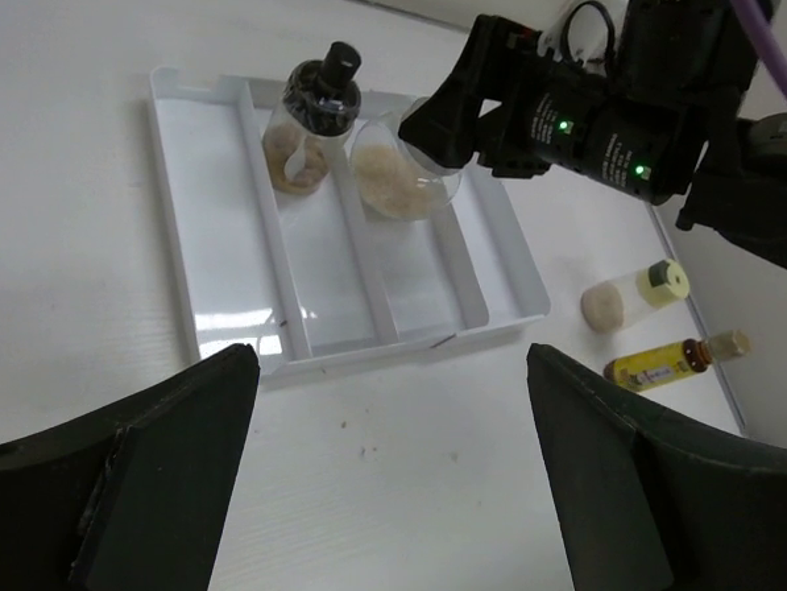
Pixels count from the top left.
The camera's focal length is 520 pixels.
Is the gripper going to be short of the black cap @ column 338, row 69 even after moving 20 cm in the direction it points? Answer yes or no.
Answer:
Yes
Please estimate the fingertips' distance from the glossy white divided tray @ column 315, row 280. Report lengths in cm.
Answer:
31.3 cm
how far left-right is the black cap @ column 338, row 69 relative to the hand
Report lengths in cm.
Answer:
4.6 cm left
